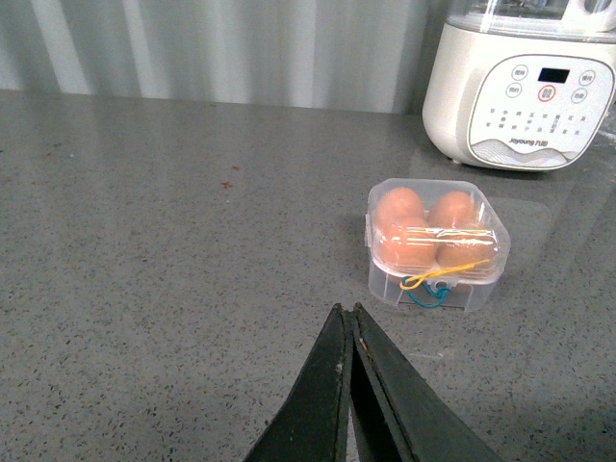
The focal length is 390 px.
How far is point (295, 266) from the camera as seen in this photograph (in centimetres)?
32.6

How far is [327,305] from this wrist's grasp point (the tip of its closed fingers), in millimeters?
190

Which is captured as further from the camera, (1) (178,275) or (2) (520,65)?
(2) (520,65)

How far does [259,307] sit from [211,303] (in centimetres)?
3.6

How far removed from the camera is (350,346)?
0.264 ft

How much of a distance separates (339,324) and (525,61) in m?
0.454

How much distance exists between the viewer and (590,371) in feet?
0.826

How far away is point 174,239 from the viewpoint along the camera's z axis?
0.351m

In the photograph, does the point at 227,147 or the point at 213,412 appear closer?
the point at 213,412

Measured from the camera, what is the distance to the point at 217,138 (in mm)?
577

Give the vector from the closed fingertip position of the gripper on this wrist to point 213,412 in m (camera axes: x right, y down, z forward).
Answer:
(-0.062, 0.077, 0.112)

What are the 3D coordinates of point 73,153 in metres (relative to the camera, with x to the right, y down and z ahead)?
(-0.306, -0.109, 0.498)

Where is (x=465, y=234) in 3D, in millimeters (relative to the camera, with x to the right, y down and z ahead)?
(111, -2, 268)

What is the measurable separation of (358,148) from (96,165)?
0.353m

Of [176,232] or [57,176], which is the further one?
[57,176]

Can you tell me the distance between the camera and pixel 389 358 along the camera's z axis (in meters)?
0.077

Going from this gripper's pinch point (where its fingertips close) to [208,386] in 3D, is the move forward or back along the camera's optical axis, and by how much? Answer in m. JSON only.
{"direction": "forward", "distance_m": 0.125}

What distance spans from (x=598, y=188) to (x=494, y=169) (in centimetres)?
13.0

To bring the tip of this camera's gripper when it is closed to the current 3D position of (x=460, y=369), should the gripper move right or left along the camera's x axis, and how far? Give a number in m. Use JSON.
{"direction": "right", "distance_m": 0.090}

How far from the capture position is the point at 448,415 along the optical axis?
63mm

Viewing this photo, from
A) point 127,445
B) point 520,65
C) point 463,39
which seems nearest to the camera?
point 127,445

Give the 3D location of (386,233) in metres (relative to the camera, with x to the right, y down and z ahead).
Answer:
(0.058, -0.003, 0.284)

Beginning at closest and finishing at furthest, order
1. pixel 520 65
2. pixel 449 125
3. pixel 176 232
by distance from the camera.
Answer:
pixel 176 232
pixel 520 65
pixel 449 125

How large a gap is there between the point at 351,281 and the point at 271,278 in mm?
65

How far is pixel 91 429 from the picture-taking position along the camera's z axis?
0.664 ft

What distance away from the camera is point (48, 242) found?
33.6 cm

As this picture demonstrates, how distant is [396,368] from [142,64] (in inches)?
30.28
